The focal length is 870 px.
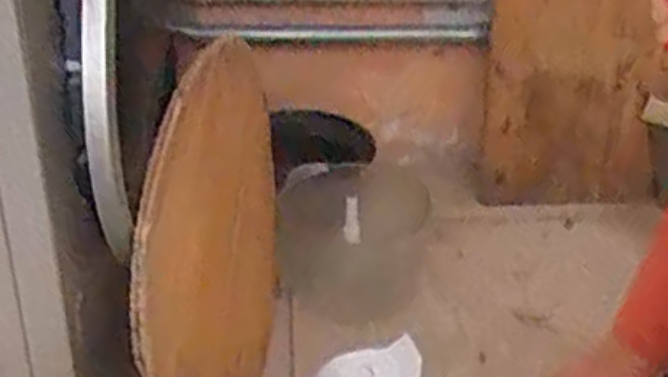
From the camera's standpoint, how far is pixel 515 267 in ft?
4.43

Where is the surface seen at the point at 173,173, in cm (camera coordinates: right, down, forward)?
(-14.9, -1.4, 80.7)

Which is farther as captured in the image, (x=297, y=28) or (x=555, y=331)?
(x=297, y=28)

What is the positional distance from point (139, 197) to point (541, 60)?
0.84 m

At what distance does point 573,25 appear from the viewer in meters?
1.38

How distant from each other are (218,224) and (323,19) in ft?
1.57

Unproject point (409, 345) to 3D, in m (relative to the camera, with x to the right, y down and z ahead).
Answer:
(0.079, 0.164, 0.911)

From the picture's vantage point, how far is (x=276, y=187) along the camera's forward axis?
48.49 inches

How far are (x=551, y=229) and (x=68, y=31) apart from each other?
912 mm

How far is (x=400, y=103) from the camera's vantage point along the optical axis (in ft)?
4.84

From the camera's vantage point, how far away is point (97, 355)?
78.0 centimetres

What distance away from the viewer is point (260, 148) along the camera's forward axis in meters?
1.14

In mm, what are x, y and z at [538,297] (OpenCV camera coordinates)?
(303, 162, 1282)

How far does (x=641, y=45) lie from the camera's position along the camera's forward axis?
1.39 meters

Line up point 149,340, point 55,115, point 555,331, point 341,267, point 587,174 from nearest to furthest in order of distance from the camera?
1. point 55,115
2. point 149,340
3. point 555,331
4. point 341,267
5. point 587,174

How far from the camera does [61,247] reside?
0.71 metres

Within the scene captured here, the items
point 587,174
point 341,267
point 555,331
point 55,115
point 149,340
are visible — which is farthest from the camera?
point 587,174

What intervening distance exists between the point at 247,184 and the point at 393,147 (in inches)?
17.66

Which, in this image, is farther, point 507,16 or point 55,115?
point 507,16

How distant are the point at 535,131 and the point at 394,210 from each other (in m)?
0.27

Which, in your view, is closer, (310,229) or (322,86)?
(310,229)

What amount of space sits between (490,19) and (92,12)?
0.86 meters

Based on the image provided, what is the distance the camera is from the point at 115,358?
0.81m
